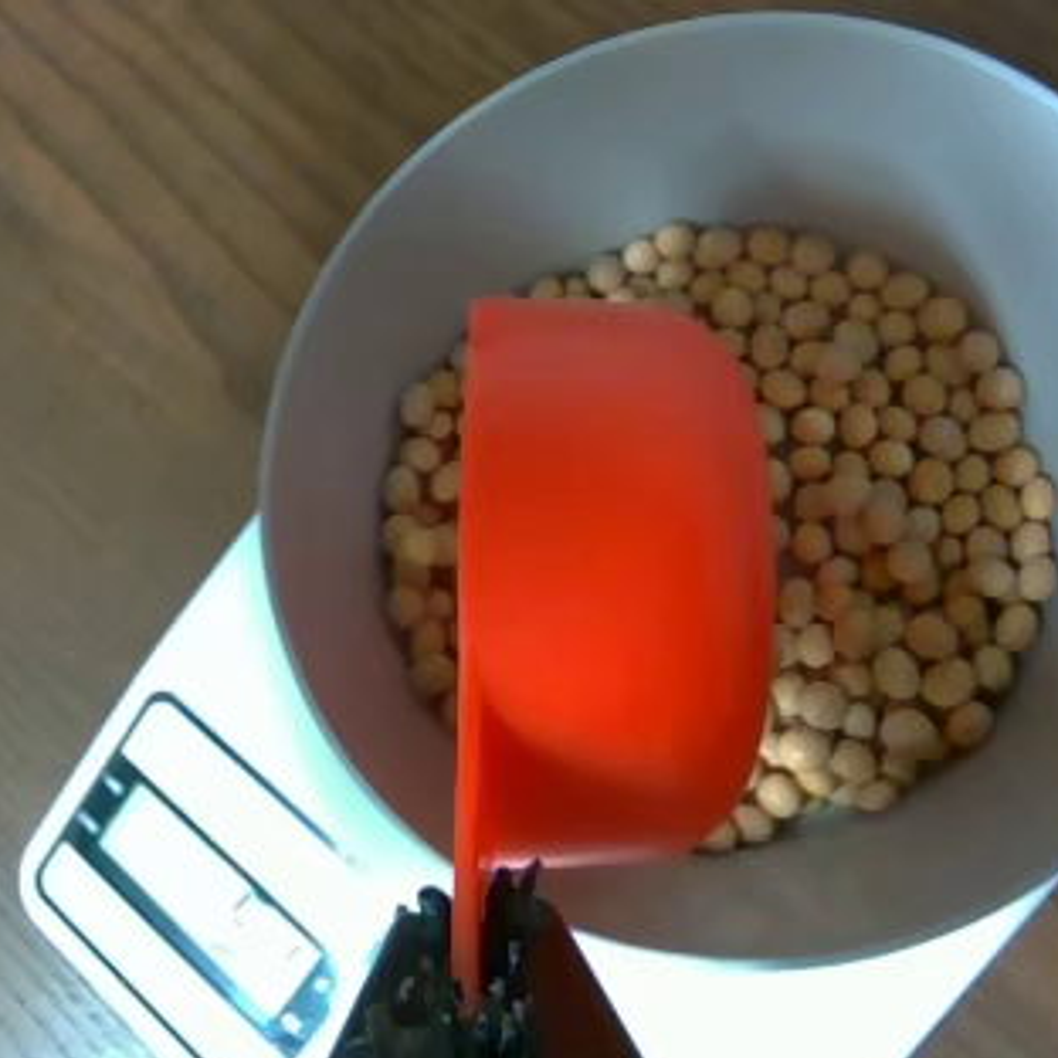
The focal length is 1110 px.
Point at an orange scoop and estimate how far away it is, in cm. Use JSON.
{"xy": [615, 476], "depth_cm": 9.8}
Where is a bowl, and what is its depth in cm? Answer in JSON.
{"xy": [835, 123], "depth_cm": 14.7}
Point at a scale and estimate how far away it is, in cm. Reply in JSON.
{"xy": [218, 876], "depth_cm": 21.8}
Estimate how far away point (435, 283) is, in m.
0.17
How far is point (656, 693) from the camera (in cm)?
9.7
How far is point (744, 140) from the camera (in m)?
0.15
